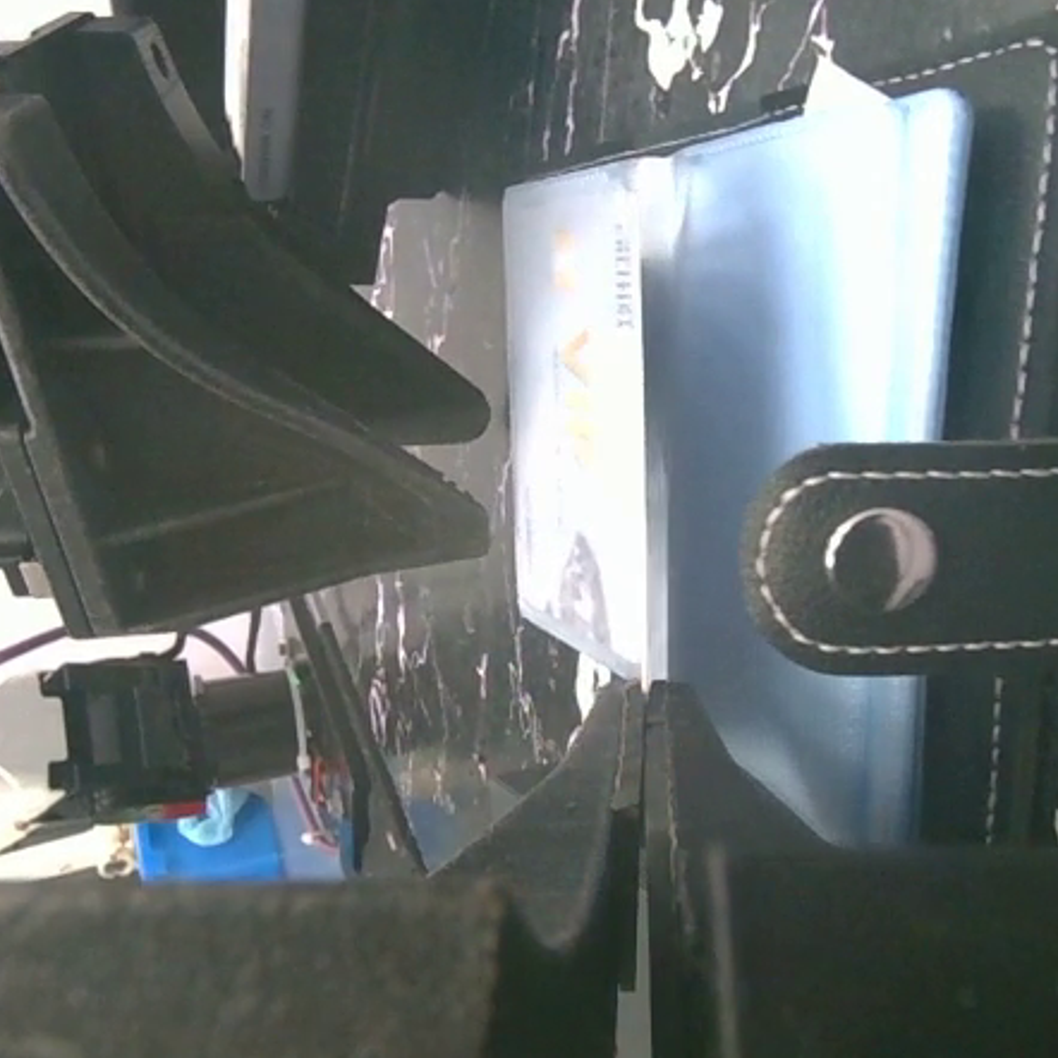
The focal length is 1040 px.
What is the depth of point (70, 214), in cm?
16.4
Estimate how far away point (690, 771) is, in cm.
10.3
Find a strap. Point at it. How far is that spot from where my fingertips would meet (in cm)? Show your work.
Where the fingertips would meet: at (649, 699), depth: about 14.9 cm
Strap: at (946, 556), depth: about 9.9 cm
Ahead = object depth - fingertip depth = 9.9 - 14.9 = -5.0 cm
Right of the fingertips: about 2.9 cm
Down from the fingertips: about -2.0 cm
Total distance = sqrt(ahead^2 + right^2 + down^2) = sqrt((-5.0)^2 + 2.9^2 + (-2.0)^2) = 6.1 cm
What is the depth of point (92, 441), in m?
0.187
